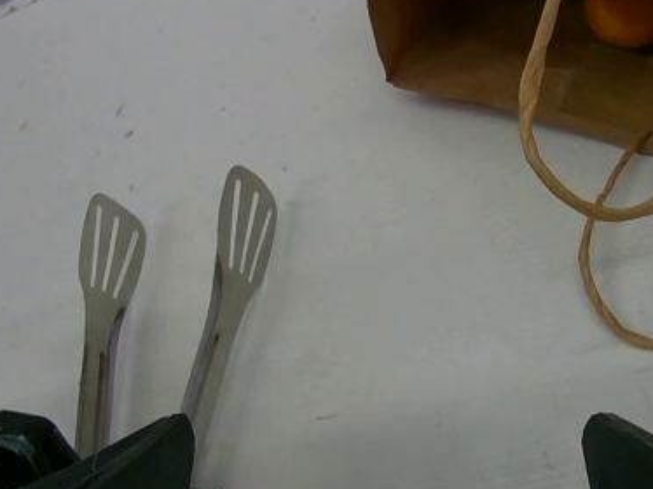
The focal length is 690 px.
The camera sees the surface at (603,234) at a depth of 283 millimetres.
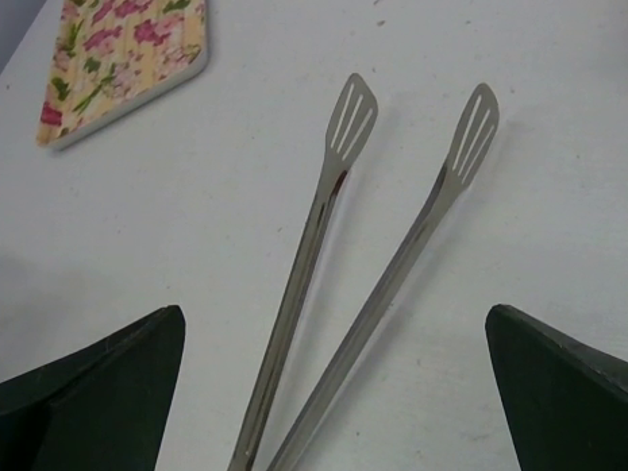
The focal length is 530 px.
The camera sees the surface at (535,389) at a depth of 111 millimetres.
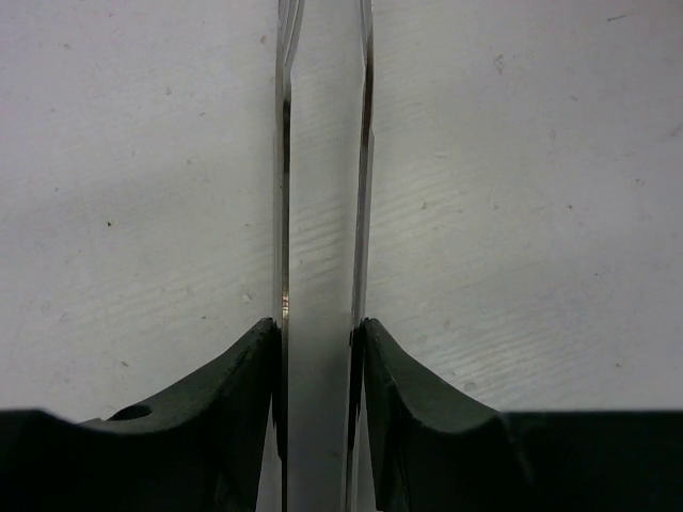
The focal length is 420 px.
The camera sees the surface at (237,209) at a depth of 161 millimetres.
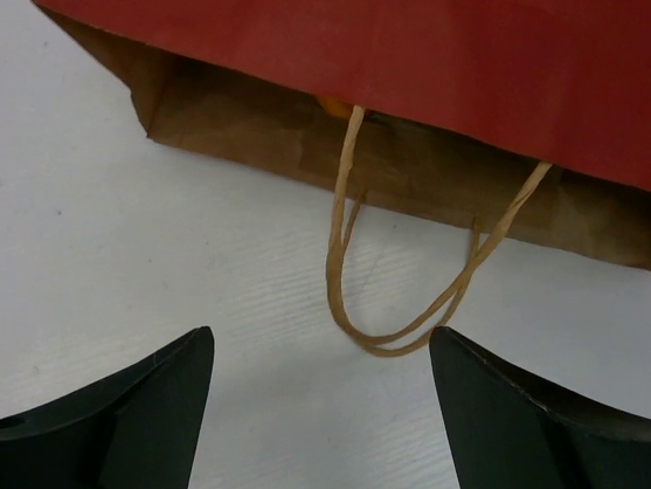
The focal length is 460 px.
The camera sees the surface at (504,173) at a depth of 280 millimetres.
